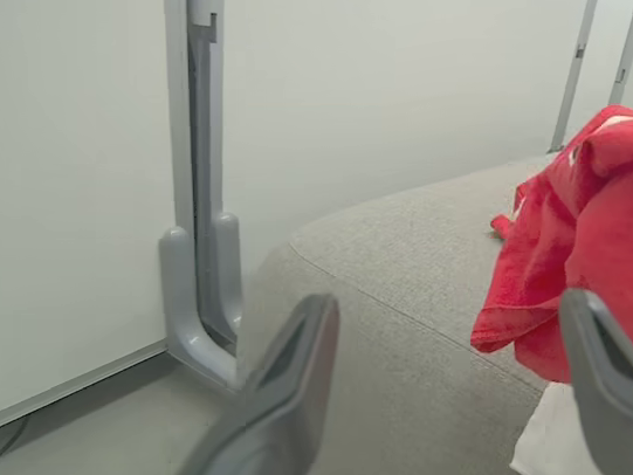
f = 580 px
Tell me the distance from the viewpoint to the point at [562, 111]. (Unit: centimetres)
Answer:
It's roughly 149.1 cm from the lens.
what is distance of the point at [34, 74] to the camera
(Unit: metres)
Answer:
I'd say 0.629 m.
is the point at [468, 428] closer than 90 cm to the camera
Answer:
yes
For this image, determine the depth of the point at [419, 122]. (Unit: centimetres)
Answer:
Looks like 107.8 cm.
